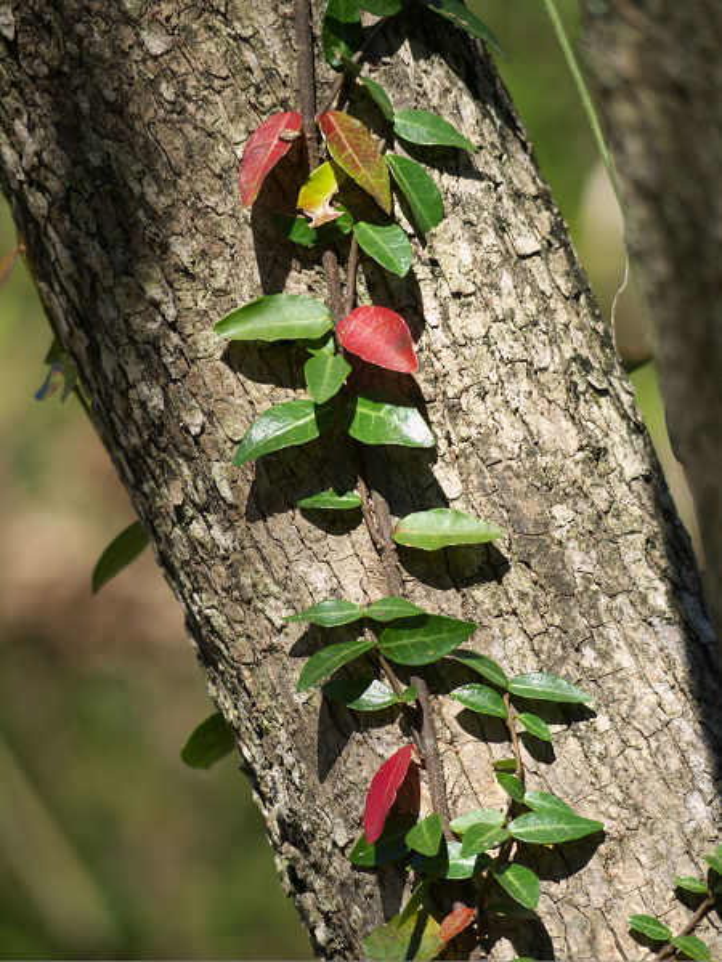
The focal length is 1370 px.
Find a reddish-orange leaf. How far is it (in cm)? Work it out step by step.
Pixel: (358, 154)
Edges: (328, 111), (390, 212)
Size in the image = sqrt((390 - 328)^2 + (212 - 111)^2) = 119 px
Real size ≈ 3.9 cm
Distance from the camera = focal length * real size / size in the image = 1370 * 3.9 / 119 = 44.9 cm
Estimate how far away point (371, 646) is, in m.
0.454
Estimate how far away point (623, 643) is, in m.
0.467
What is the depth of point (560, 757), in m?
0.460
